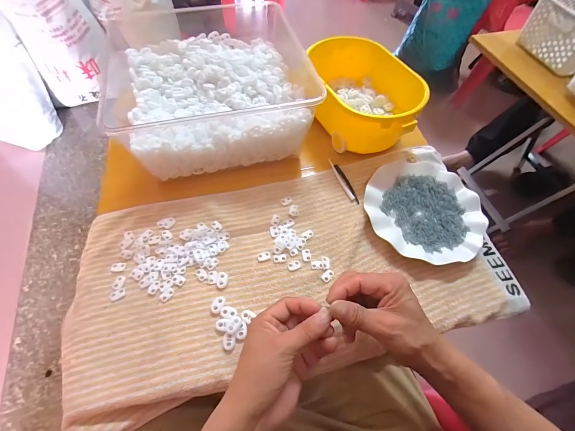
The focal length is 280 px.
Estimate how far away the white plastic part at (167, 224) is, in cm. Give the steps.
Edges: (157, 225), (175, 221)
True size ≈ 2.9 cm
Size in pixels = √((175 - 157)² + (225 - 221)²) = 18 px
Depth = focal length × true size / size in pixels = 280 × 2.9 / 18 = 45.1 cm
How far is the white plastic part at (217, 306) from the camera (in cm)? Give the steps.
Edges: (223, 296), (211, 313)
True size ≈ 2.7 cm
Size in pixels = √((223 - 211)² + (313 - 296)²) = 21 px
Depth = focal length × true size / size in pixels = 280 × 2.7 / 21 = 36.0 cm
